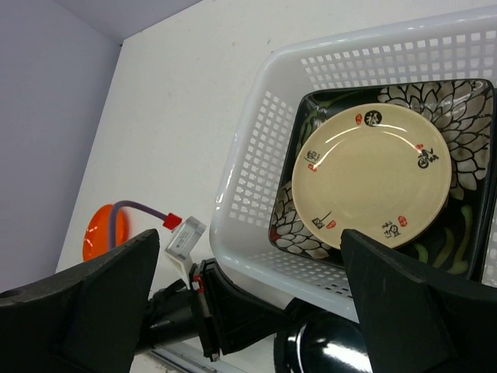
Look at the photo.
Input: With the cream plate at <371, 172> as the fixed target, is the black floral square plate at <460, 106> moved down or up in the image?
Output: Down.
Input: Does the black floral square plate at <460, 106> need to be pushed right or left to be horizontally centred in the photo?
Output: Left.
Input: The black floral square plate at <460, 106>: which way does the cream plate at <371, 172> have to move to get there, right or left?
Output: Right.
